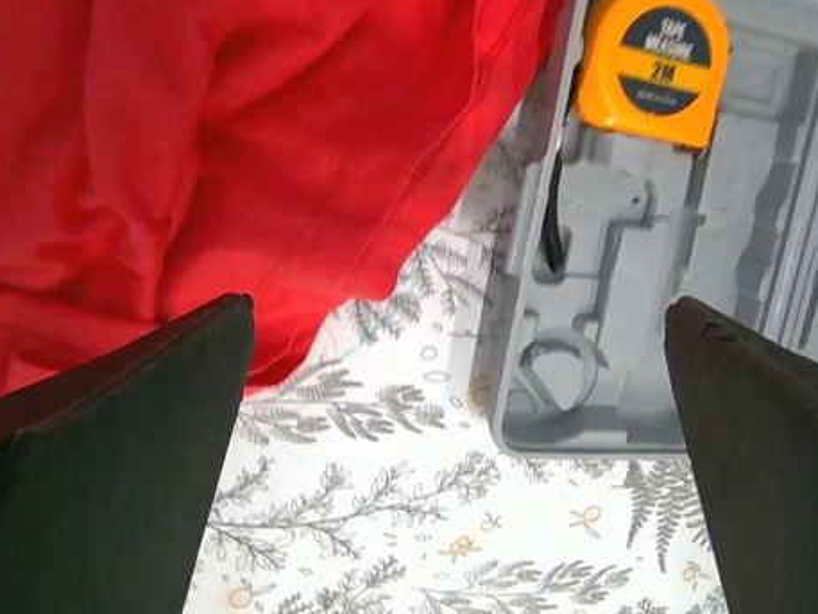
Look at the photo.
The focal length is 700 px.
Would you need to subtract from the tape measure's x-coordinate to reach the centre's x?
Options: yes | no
yes
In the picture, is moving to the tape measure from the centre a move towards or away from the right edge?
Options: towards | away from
towards
